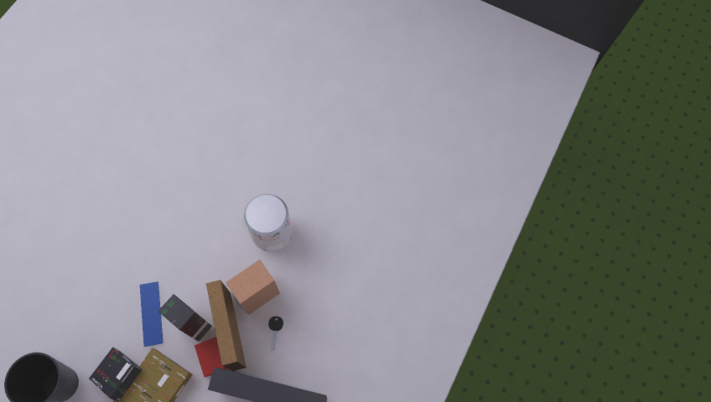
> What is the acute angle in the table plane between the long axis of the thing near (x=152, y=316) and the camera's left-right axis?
79°.
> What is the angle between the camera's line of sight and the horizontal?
70°.
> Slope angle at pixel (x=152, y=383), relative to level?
0°.
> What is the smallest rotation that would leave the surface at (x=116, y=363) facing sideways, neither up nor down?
58°.
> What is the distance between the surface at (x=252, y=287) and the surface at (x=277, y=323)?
11 cm.
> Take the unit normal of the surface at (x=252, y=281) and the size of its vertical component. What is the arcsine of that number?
90°.
